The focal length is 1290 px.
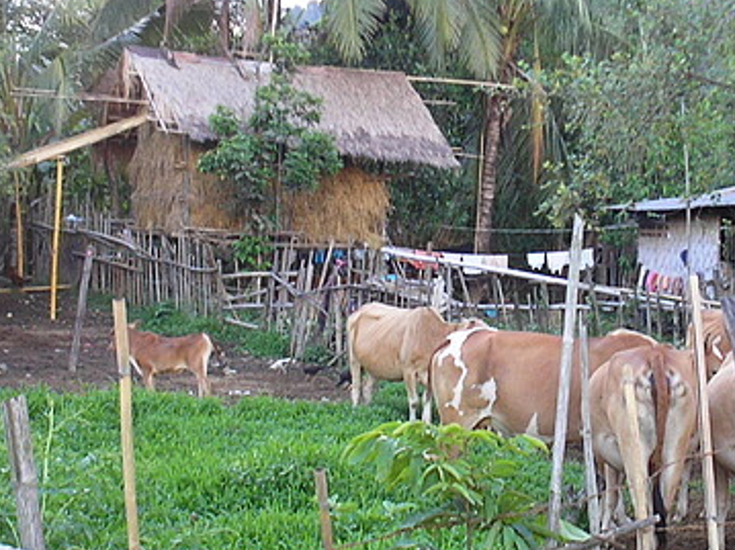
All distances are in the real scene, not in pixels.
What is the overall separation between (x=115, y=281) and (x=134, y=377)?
941 centimetres

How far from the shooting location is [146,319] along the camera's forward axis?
1956 centimetres

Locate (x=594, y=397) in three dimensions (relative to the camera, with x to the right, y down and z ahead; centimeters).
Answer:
(138, 75, 772)

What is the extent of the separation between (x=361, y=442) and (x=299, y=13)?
3018 centimetres

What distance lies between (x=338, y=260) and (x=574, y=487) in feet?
37.3

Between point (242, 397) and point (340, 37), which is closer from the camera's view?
point (242, 397)

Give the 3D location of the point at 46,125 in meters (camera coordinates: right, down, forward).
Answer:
(-7.71, -3.61, 31.77)

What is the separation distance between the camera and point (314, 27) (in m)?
29.8

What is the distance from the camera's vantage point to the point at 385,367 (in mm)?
12648

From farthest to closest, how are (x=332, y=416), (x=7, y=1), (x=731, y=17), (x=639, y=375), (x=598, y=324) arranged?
(x=7, y=1) → (x=598, y=324) → (x=332, y=416) → (x=731, y=17) → (x=639, y=375)

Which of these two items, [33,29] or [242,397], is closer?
[242,397]

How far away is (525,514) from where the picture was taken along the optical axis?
431 centimetres

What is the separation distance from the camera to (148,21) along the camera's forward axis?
28.1 meters

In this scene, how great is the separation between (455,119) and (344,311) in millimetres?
13368

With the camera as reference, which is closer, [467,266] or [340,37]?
[467,266]

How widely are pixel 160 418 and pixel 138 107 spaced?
46.8ft

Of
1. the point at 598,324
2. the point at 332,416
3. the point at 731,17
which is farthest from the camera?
the point at 598,324

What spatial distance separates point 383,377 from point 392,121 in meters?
11.0

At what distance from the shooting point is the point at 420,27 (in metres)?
27.2

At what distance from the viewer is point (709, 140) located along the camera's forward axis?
9.92 m

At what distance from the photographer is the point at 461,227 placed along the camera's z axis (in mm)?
27977

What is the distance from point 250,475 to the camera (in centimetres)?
822

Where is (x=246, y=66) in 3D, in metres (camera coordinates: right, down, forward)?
(-2.18, -3.81, 23.68)
